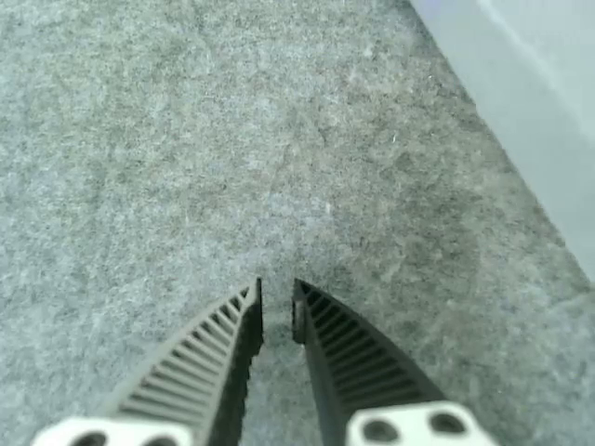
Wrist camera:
Between point (x=39, y=412) and point (x=159, y=132), the nearer to the camera turns out to be point (x=39, y=412).
The scene depth at point (x=566, y=431) is 0.143 m.
Looking through the camera, point (x=243, y=327) is about 0.109 m away.
